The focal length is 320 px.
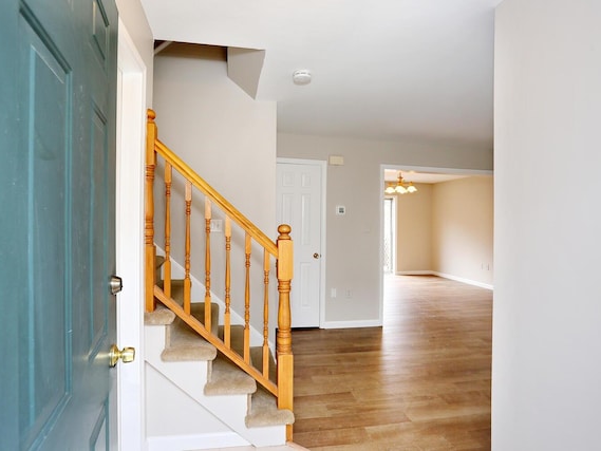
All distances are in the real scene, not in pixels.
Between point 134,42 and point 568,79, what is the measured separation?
1.84 metres

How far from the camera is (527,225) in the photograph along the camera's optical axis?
4.39 ft

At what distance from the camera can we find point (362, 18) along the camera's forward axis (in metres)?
1.72

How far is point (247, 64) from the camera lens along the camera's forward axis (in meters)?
2.39

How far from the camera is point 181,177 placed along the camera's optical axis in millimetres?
2766

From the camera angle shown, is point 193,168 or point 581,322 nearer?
point 581,322

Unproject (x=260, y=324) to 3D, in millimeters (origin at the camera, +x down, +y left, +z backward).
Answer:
(917, 374, -2955)

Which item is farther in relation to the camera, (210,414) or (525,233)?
(210,414)

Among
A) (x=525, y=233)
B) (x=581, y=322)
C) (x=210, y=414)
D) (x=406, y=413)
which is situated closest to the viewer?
(x=581, y=322)

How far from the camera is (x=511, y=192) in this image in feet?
4.65

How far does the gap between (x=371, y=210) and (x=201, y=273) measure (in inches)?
96.0

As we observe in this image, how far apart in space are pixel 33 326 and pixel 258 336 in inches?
99.1

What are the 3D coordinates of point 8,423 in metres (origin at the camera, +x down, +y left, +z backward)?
(0.25, 0.37, -0.39)

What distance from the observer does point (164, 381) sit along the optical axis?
185cm

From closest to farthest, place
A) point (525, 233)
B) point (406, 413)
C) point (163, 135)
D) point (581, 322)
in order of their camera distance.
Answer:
point (581, 322), point (525, 233), point (406, 413), point (163, 135)

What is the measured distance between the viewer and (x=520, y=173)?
4.51 ft

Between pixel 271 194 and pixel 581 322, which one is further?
pixel 271 194

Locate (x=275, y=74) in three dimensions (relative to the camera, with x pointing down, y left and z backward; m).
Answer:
(-1.13, 0.19, -2.39)

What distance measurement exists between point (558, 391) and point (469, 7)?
5.74ft

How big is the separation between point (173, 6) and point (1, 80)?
1.61 m

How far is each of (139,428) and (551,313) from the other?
202cm

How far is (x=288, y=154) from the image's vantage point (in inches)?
158

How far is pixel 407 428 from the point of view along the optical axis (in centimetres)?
213
